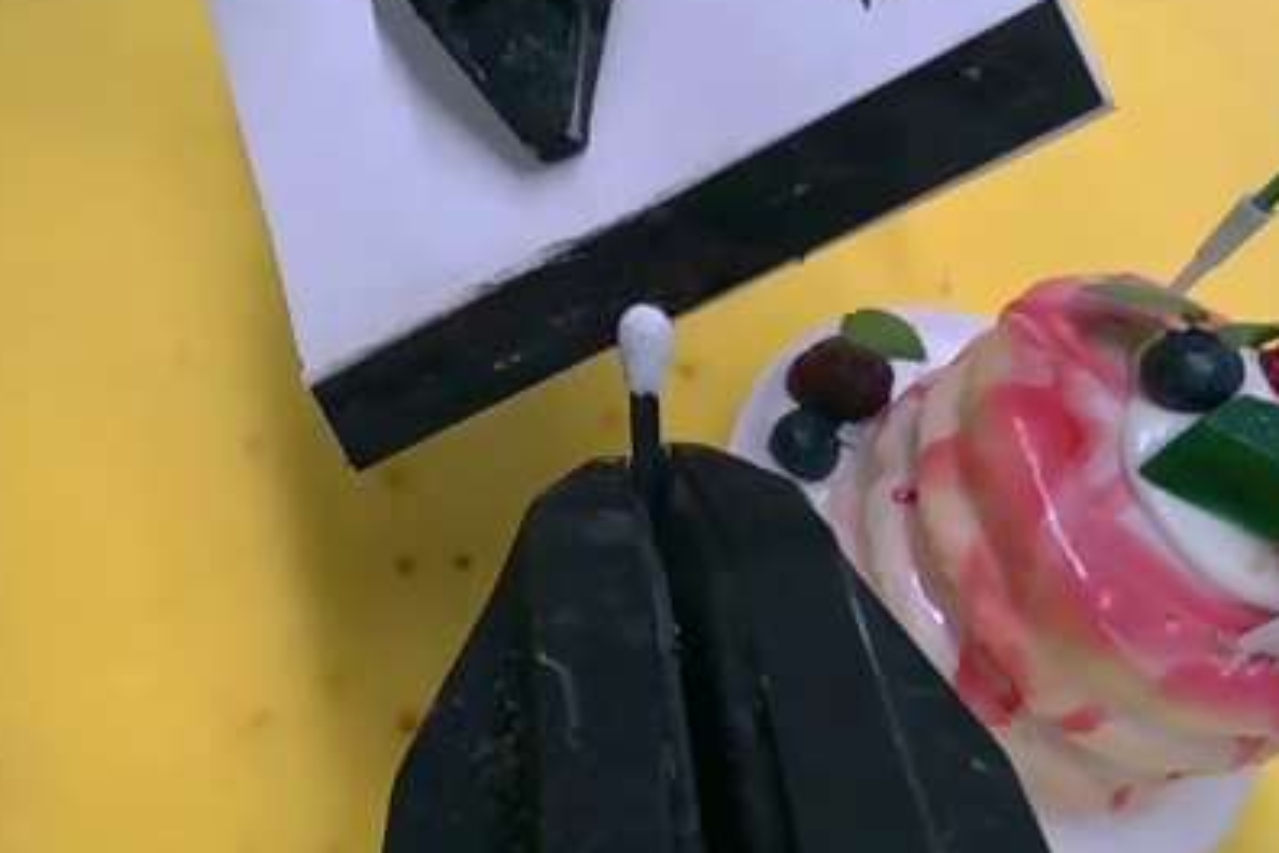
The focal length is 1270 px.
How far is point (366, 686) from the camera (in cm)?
20.8
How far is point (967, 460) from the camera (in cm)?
20.9
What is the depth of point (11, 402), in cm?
21.3
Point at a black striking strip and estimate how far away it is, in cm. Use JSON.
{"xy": [1015, 82], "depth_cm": 11.6}
